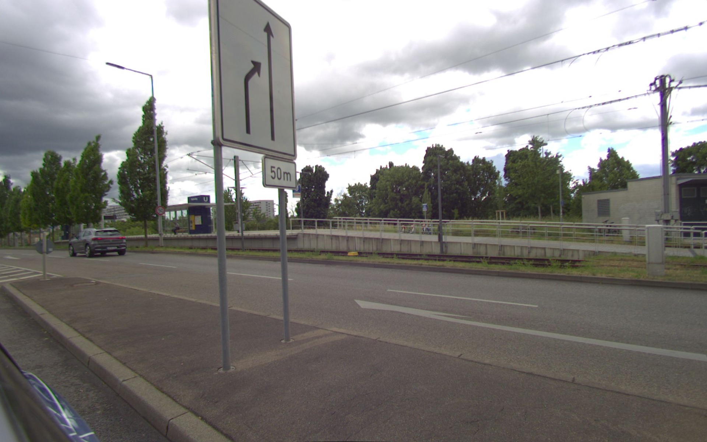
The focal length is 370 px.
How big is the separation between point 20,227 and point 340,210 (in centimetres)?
4354

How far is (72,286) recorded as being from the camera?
29.3ft

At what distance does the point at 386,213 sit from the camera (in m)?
44.6

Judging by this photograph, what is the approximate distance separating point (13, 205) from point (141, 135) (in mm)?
39189

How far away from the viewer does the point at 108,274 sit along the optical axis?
12.4 metres

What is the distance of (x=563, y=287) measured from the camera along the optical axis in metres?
7.97

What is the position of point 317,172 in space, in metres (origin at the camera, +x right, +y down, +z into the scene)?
(-4.80, -7.13, 57.54)

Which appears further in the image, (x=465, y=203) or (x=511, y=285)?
(x=465, y=203)

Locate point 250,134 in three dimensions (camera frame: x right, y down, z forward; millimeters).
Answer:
(-984, -833, 3698)

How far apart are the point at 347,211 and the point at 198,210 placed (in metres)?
15.9

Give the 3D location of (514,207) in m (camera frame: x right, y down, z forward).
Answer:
(17.80, -1.30, 39.17)

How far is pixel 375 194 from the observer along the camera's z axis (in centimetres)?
5004

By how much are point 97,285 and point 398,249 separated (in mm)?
13746

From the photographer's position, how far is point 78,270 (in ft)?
46.0

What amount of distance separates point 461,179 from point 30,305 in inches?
1646

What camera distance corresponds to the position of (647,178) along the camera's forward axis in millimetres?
24360

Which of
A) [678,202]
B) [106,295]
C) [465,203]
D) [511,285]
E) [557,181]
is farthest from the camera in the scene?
[465,203]

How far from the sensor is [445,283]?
8924mm

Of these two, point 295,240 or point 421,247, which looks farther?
point 295,240

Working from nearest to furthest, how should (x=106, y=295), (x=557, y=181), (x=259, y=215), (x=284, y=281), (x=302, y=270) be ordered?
(x=106, y=295), (x=284, y=281), (x=302, y=270), (x=557, y=181), (x=259, y=215)

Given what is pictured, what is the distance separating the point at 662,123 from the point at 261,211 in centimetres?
4290

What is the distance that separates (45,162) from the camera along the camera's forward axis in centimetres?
3944

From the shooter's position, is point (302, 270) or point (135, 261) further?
point (135, 261)
